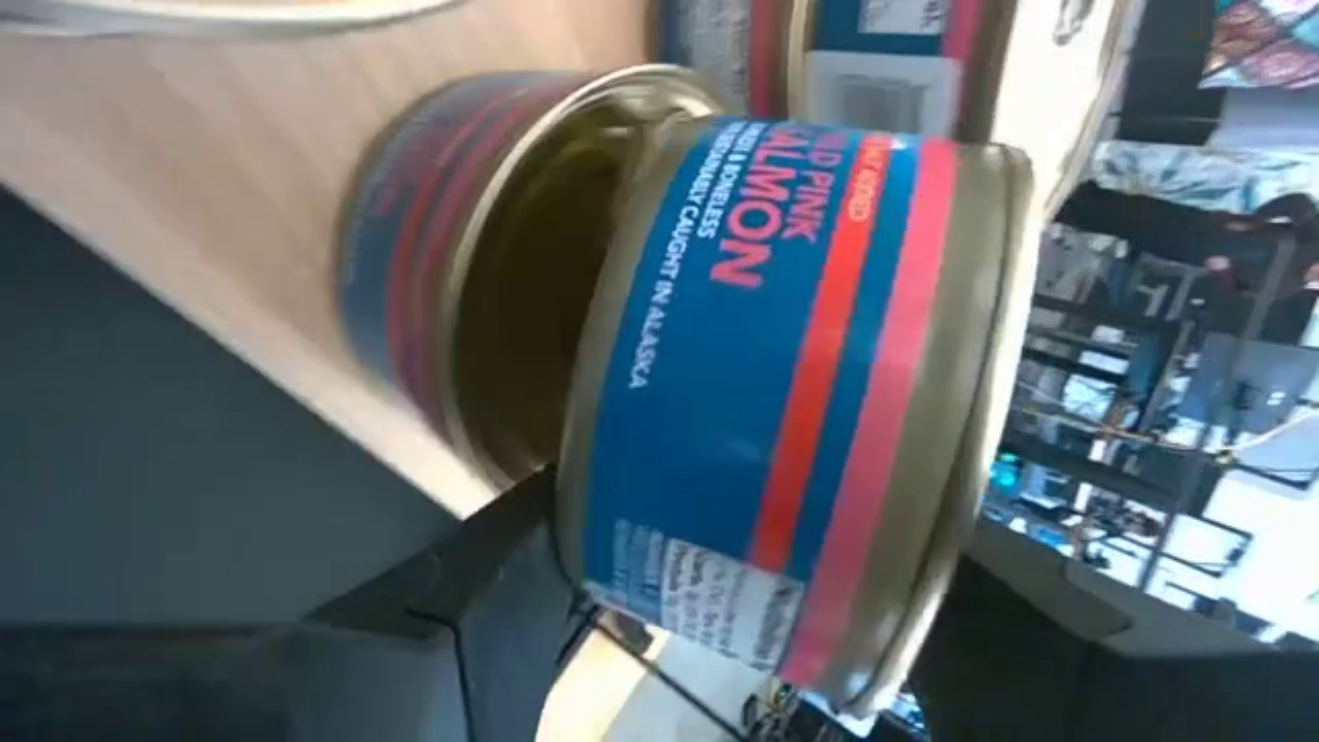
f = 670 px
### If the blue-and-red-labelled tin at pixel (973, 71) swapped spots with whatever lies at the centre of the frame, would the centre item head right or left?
Right.

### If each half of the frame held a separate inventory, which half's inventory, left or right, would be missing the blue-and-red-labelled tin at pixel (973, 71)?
Left.

